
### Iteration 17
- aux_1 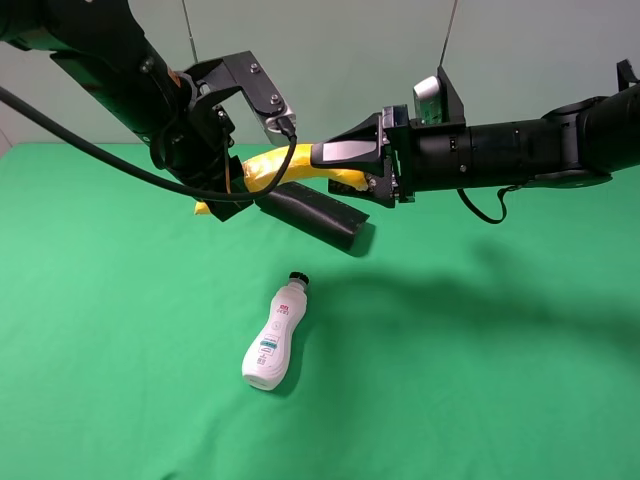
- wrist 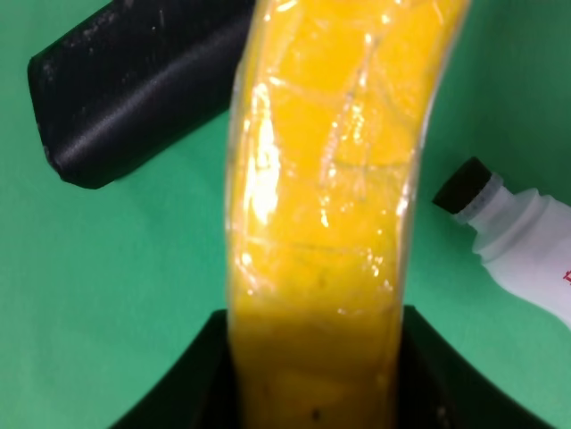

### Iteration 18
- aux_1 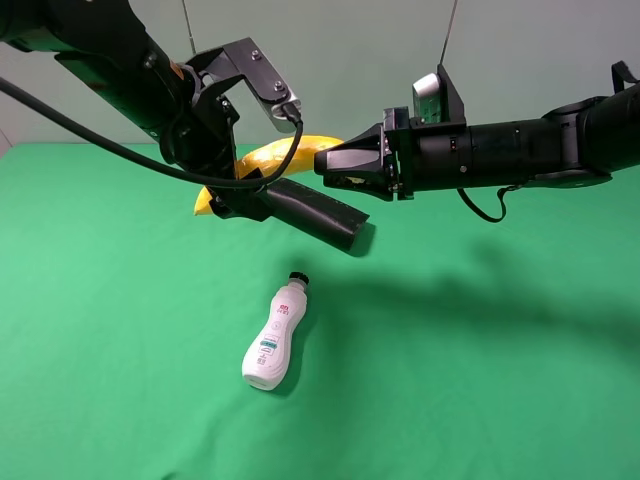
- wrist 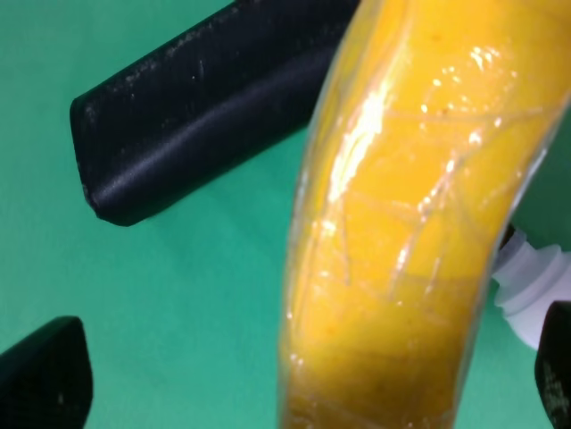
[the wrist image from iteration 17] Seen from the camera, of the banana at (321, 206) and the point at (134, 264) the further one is the point at (134, 264).
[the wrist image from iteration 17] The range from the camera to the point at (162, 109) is 23 cm.
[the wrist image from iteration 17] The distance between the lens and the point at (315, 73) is 9 cm.
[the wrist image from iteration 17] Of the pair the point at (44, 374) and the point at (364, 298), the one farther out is the point at (44, 374).
